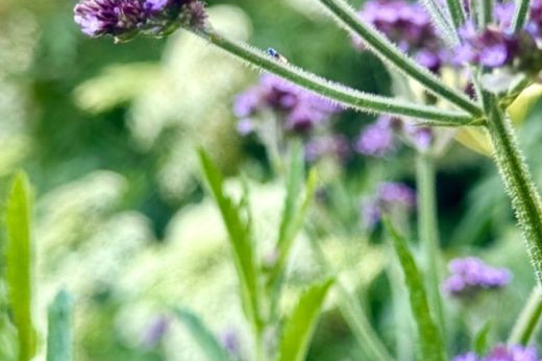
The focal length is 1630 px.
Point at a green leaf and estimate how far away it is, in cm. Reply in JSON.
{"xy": [237, 238], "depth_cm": 29.5}
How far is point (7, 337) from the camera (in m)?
0.299
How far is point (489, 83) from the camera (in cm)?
23.5
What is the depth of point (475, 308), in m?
0.390
